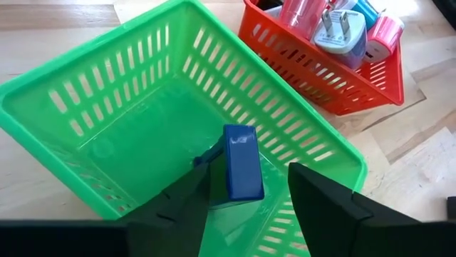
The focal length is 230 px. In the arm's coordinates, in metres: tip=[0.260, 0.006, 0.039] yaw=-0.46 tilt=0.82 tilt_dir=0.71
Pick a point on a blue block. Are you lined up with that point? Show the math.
Blue block: pixel (241, 163)
Spot straight below the gripper: (251, 171)
Offset right in the image ≈ -0.008 m
Offset up in the image ≈ 0.000 m
Image right, in the arm's axes = (cos(yaw), sin(yaw)) = (cos(-0.46), sin(-0.46)) = (0.896, -0.444)
Image up, in the arm's axes = (-sin(yaw), cos(yaw)) = (0.444, 0.896)
Move = offset right × image right + offset up × image up = -0.008 × (0.896, -0.444) + 0.000 × (0.444, 0.896) = (-0.007, 0.004) m
Target = tip + move = (0.260, 0.006) + (-0.007, 0.004) = (0.253, 0.010) m
Length of the move = √((-0.007)² + 0.004²) = 0.008 m
Lined up (within 0.02 m)? 0.008 < 0.02, so yes
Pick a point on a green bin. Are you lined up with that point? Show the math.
Green bin: pixel (107, 135)
Spot straight below the gripper: (251, 171)
Offset right in the image ≈ -0.071 m
Offset up in the image ≈ 0.025 m
Image right, in the arm's axes = (cos(yaw), sin(yaw)) = (cos(-0.46), sin(-0.46)) = (0.896, -0.444)
Image up, in the arm's axes = (-sin(yaw), cos(yaw)) = (0.444, 0.896)
Move = offset right × image right + offset up × image up = -0.071 × (0.896, -0.444) + 0.025 × (0.444, 0.896) = (-0.053, 0.054) m
Target = tip + move = (0.260, 0.006) + (-0.053, 0.054) = (0.207, 0.060) m
Length of the move = √((-0.053)² + 0.054²) = 0.076 m
Lined up (within 0.02 m)? 0.076 ≥ 0.02, so no
